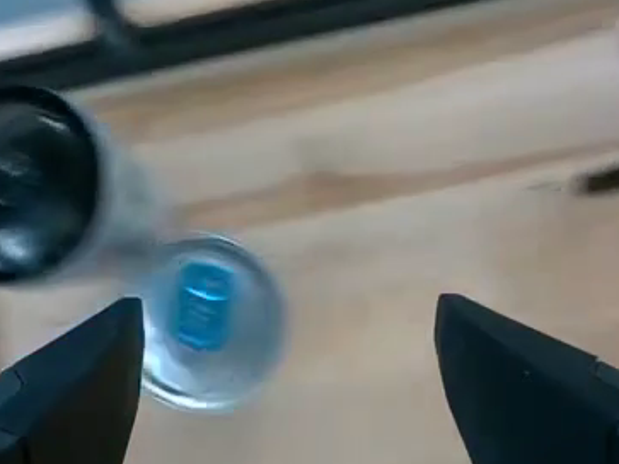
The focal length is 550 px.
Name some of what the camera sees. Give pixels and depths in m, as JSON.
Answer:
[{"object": "blurred can", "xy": [205, 319], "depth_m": 0.170}]

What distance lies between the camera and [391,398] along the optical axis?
295mm

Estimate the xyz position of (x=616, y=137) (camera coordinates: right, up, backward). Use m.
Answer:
(0.165, 0.052, -0.322)

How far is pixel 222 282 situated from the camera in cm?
17.1

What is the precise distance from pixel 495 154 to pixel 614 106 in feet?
0.23

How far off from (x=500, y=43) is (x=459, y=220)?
0.331 feet

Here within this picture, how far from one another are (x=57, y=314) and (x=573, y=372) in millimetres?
264

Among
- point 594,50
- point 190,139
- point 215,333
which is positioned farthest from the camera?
point 594,50

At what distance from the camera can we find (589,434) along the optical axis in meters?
0.07

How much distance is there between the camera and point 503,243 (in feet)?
1.02

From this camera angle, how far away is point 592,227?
317 mm

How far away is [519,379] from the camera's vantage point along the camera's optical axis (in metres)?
0.08

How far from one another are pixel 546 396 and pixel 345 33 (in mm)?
265

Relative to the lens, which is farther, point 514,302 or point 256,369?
point 514,302

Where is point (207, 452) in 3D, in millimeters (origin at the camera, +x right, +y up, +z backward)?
(-53, -115, -282)

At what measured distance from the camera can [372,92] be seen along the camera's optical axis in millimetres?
306

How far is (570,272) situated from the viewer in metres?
0.31

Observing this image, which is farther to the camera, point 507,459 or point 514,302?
point 514,302
